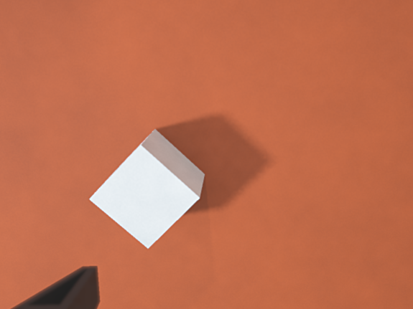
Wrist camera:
- Camera distance of the cube located at <150, 189>?
A: 30.0 cm
B: 12.7 cm
C: 19.5 cm
- C
- depth of the surface at <255, 305>
A: 17.7 cm
B: 24.8 cm
- B
- what depth is the surface at <138, 158> at
A: 19.1 cm
B: 11.7 cm
- A
